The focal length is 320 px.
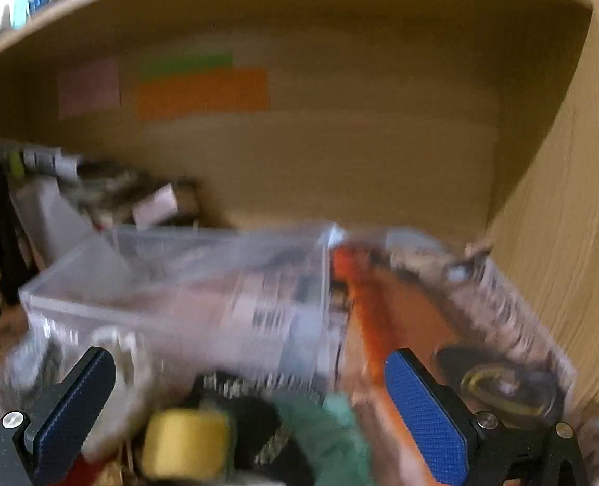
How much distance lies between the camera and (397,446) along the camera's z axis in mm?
180

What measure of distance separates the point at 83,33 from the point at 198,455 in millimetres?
411

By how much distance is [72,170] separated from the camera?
0.326 meters

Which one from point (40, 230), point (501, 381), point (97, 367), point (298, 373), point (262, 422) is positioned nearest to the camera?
point (97, 367)

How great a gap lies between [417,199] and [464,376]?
248mm

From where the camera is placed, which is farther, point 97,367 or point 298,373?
point 298,373

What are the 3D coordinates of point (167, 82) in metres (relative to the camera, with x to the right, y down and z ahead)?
(-0.180, -0.235, 0.393)

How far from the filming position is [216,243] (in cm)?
32.6

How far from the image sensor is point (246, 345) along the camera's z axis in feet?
0.621

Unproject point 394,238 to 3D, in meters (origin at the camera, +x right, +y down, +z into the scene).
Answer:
(0.134, -0.007, 0.441)

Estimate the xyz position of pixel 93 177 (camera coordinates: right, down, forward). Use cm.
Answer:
(-28.0, -9.6, 37.3)

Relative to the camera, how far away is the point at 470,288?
0.382 meters

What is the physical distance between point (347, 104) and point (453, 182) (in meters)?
0.175

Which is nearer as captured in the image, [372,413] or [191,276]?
[372,413]

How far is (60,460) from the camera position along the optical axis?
0.051 m

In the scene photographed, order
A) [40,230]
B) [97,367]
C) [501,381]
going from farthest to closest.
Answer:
[40,230] > [501,381] > [97,367]

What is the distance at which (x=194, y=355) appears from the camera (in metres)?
0.200

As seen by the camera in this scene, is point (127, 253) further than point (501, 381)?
Yes

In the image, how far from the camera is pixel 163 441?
11.7 centimetres

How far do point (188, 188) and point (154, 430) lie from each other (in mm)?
368

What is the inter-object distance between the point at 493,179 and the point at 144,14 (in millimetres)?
471

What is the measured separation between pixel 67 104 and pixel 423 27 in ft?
1.851

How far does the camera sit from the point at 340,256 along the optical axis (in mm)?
457
